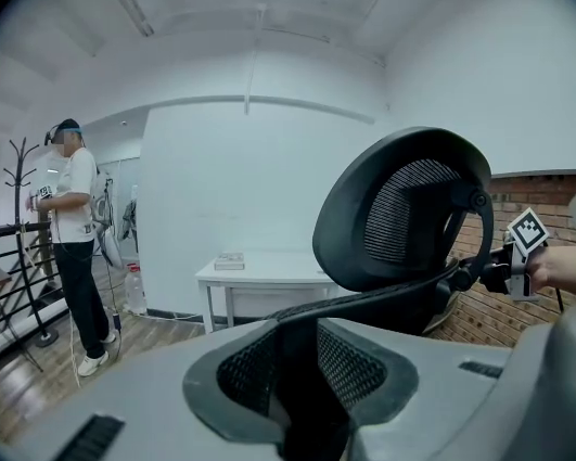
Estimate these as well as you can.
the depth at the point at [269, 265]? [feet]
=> 3.5 ft
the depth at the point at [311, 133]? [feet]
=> 4.5 ft
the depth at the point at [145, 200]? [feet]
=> 4.1 ft
